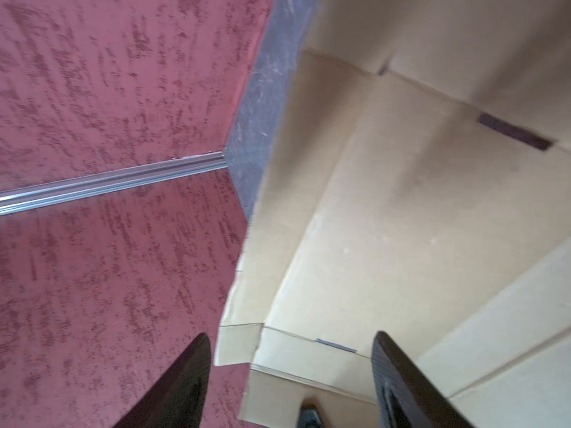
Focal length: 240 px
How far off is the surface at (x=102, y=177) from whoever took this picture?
57.1 centimetres.
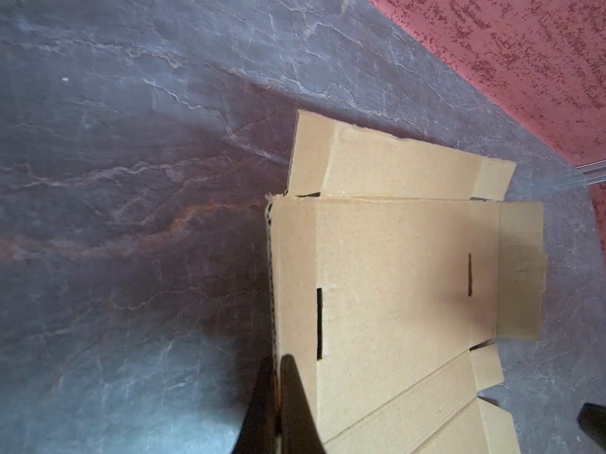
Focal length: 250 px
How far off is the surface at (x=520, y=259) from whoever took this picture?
29.9 centimetres.
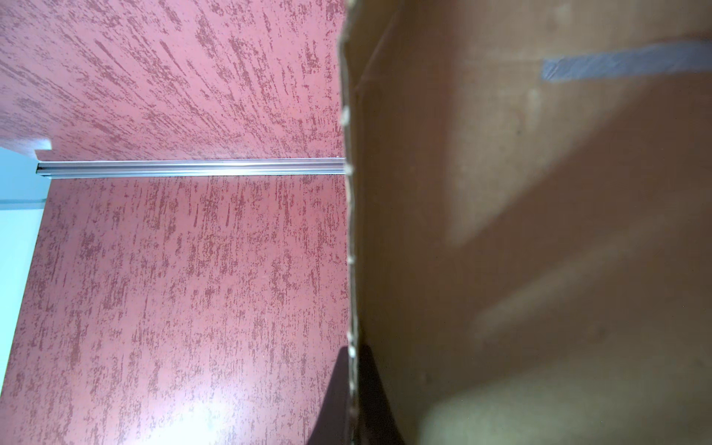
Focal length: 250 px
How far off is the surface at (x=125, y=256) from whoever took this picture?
67.3 centimetres.
